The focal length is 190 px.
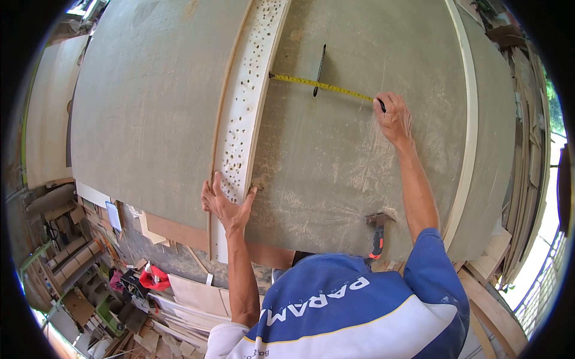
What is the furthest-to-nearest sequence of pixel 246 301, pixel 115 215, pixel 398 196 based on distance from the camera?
pixel 115 215, pixel 398 196, pixel 246 301

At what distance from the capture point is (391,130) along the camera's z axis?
14.27 inches

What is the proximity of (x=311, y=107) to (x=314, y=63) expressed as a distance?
124 mm

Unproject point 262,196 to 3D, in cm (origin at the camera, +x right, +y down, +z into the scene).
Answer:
(-7.3, 1.8, 50.4)

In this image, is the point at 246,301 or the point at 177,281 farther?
the point at 177,281

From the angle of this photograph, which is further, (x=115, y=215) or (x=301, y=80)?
(x=115, y=215)

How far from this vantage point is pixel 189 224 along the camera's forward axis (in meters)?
0.541

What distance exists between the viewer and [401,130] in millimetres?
353

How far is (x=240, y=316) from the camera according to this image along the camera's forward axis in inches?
13.94

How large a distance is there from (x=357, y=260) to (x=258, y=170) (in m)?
0.353

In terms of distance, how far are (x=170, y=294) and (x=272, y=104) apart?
93.05 inches

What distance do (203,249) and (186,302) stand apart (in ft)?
6.408

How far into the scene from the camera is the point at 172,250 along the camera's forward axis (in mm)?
1497

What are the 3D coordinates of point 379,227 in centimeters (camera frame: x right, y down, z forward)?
(26.8, 11.2, 49.7)

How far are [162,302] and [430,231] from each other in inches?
116.01

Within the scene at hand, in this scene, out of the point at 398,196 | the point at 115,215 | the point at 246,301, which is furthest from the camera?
the point at 115,215

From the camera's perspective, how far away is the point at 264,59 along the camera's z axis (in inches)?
14.89

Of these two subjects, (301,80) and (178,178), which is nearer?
(301,80)

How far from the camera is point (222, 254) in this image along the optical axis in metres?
0.539

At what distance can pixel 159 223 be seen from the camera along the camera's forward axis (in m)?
0.551

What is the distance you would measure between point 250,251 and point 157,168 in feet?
1.338

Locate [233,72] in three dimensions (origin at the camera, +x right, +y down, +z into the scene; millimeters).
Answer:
(-141, -299, 386)

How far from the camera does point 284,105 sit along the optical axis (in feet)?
1.411
